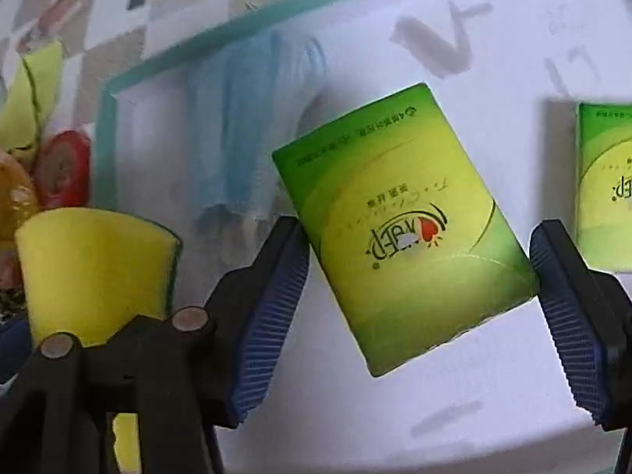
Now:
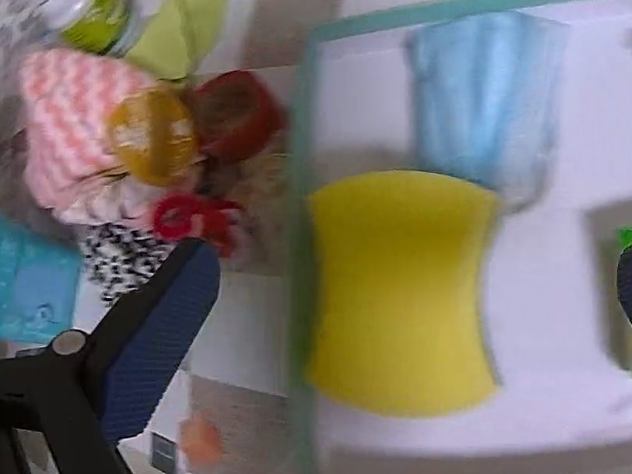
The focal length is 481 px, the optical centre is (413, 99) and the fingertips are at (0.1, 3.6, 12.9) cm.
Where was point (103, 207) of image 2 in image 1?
out of view
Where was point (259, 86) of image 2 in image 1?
[82, 142]
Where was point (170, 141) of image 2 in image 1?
[11, 208]
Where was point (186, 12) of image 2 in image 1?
[32, 80]
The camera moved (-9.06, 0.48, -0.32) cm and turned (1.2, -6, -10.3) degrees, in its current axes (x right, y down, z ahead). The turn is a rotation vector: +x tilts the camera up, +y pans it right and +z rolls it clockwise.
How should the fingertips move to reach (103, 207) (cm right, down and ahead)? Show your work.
In image 1: out of view, so can't triangulate
Estimated depth ≈ 20.3 cm
Right of the camera ≈ -15.8 cm
Down from the camera ≈ 5.5 cm
Offset = (right, down, depth) − fingertips = (-15.8, 5.5, 20.3) − (0.1, 3.6, 12.9) = (-15.9, 1.9, 7.4) cm
Is that point where the fingertips would close? no
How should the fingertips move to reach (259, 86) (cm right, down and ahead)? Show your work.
In image 1: (82, 142)
Lens distortion: too large to triangulate
Estimated depth ≈ 26.0 cm
Right of the camera ≈ -8.6 cm
Down from the camera ≈ -0.8 cm
Offset = (right, down, depth) − fingertips = (-8.6, -0.8, 26.0) − (0.1, 3.6, 12.9) = (-8.7, -4.4, 13.1) cm
Is that point where the fingertips would close? no
